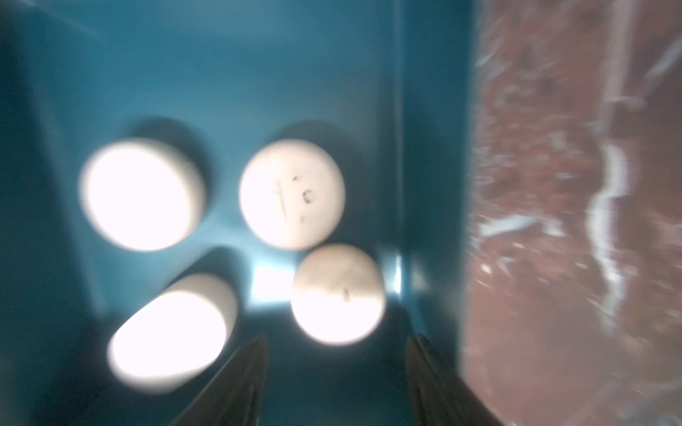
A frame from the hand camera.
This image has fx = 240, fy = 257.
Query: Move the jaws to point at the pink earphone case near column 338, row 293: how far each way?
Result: Right 0.1 centimetres / up 0.0 centimetres.
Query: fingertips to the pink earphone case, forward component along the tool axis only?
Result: 2.6 centimetres.
